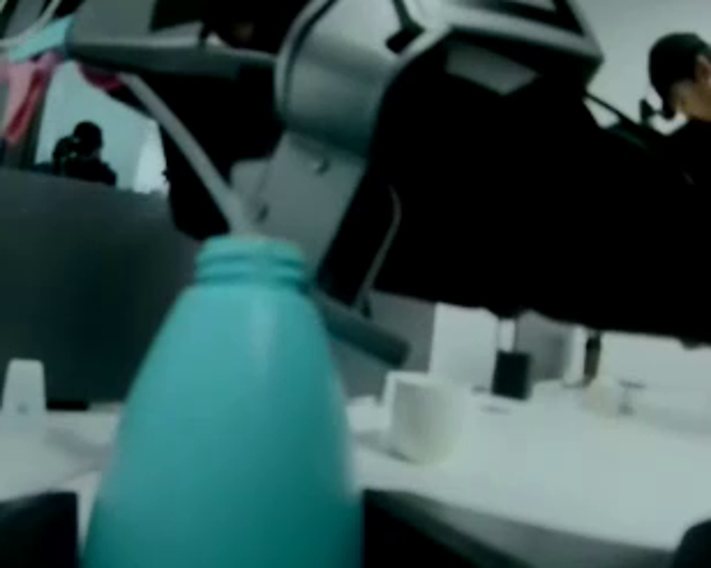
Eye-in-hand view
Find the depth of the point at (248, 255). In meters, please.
around 0.070 meters
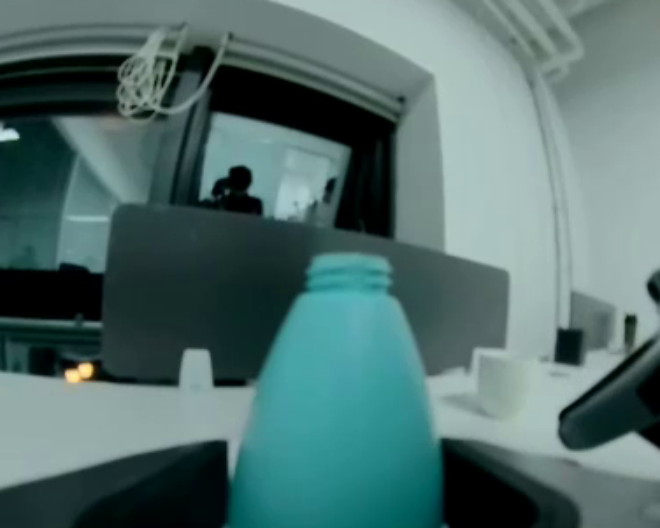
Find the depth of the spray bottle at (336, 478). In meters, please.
around 0.045 meters
